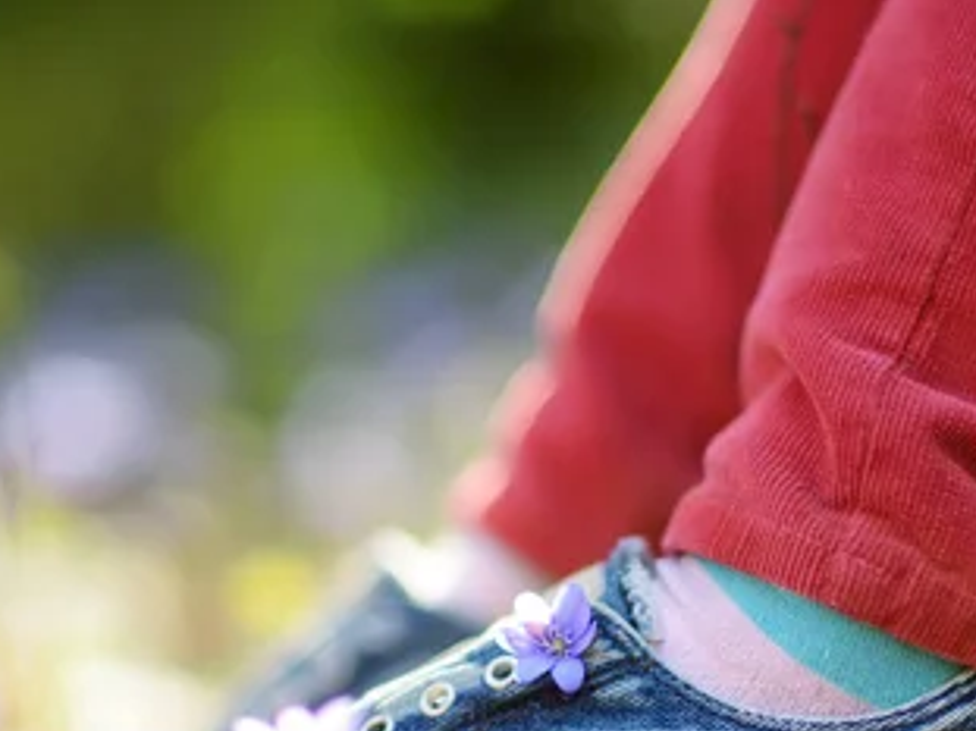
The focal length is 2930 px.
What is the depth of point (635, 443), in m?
0.737
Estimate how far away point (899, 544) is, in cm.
55.6
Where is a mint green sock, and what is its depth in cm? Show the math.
Location: (836, 641)
Opposite edges: (701, 563), (933, 688)
Size in pixels = √((933 - 701)² + (688 - 563)²) = 264 px
Physical size ≈ 5.1 cm
Depth = focal length · physical size / size in pixels = 2930 · 5.1 / 264 = 56.6 cm
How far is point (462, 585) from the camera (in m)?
0.751
